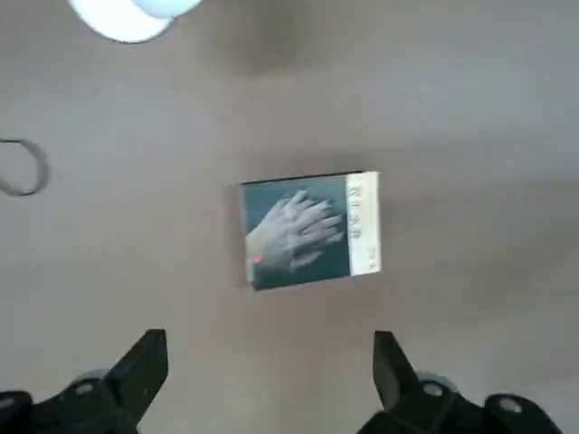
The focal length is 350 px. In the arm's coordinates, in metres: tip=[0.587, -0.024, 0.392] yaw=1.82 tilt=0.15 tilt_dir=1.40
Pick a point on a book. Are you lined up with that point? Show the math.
Book: at (312, 226)
Spot straight below the gripper: (254, 210)
Offset right in the picture: about 0.087 m
Offset up in the picture: about -0.029 m
Picture right, in the arm's axes = (cos(yaw), sin(yaw)) = (cos(1.82), sin(1.82)) = (-0.247, 0.969)
Picture up, in the arm's axes = (-sin(yaw), cos(yaw)) = (-0.969, -0.247)
Move = offset right * picture right + offset up * picture up = 0.087 * (-0.247, 0.969) + (-0.029) * (-0.969, -0.247) = (0.007, 0.091) m
Target = tip + move = (0.587, -0.024) + (0.007, 0.091) = (0.594, 0.067) m
Length of the move = sqrt(0.007^2 + 0.091^2) = 0.091 m
Lined up (within 0.02 m)? 0.091 >= 0.02, so no
